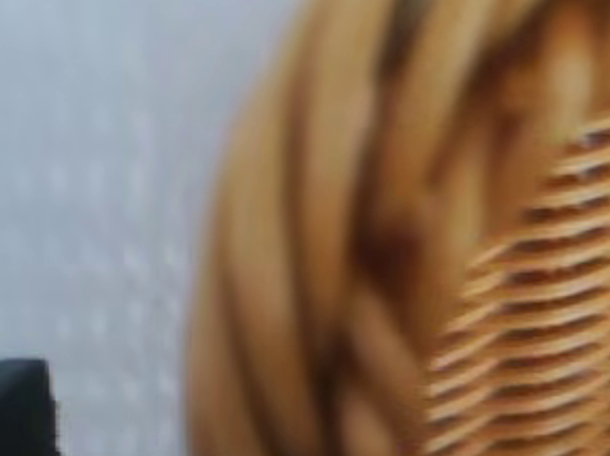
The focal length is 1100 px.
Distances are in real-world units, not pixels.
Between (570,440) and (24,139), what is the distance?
105 mm

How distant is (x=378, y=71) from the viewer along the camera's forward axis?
6.13 inches

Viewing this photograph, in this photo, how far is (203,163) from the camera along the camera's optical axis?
159 millimetres

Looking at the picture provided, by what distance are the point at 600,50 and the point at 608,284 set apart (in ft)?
0.135

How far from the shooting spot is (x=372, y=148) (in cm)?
15.8

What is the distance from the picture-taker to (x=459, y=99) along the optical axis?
0.157m

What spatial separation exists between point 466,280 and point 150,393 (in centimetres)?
5.2

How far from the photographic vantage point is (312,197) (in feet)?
0.526

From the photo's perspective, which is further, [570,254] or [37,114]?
[570,254]

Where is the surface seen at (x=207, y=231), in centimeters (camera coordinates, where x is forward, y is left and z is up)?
(16.4, 1.4, 0.0)

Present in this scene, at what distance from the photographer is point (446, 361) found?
6.88 inches

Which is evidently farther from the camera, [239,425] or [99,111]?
[239,425]

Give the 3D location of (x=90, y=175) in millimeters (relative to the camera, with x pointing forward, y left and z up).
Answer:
(155, 29, 7)

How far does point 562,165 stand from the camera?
0.537ft

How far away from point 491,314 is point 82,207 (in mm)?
65

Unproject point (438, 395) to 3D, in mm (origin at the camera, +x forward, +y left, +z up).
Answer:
(178, -22, -27)

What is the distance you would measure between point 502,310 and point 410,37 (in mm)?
48

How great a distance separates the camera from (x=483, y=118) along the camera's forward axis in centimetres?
15.8

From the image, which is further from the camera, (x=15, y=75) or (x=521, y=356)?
(x=521, y=356)

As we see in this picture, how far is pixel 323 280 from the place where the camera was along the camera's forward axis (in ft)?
0.540

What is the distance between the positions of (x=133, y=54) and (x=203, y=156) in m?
0.018
